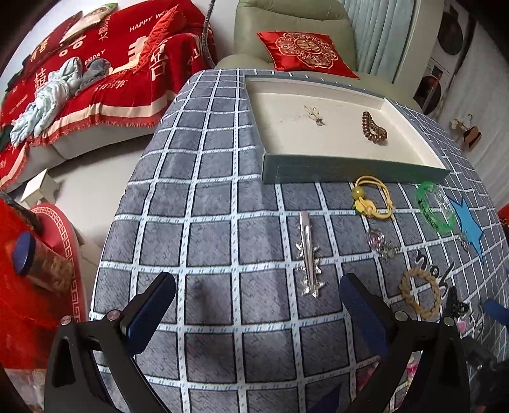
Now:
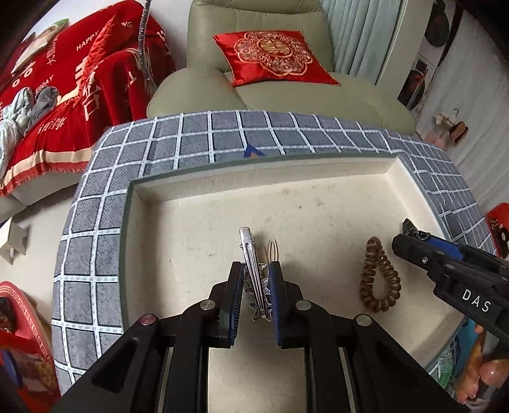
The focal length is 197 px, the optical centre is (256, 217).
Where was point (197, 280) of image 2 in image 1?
[279, 113]
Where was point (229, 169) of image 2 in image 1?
[293, 81]
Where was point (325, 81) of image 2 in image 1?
[347, 75]
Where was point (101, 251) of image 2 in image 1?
[215, 104]
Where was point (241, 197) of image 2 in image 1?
[298, 97]
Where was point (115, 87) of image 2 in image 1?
[180, 59]
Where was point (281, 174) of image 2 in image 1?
[318, 91]
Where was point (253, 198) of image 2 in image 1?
[304, 98]
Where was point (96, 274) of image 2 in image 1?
[211, 111]
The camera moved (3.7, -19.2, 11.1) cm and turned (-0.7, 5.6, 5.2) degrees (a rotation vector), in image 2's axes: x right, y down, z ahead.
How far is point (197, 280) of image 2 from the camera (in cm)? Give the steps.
Match in image 1: (279, 113)
Lens distortion: too large to triangulate
Depth: about 13.0 cm
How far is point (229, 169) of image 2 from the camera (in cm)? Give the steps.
Match in image 1: (293, 81)
Lens distortion: too large to triangulate
Depth: about 15.3 cm
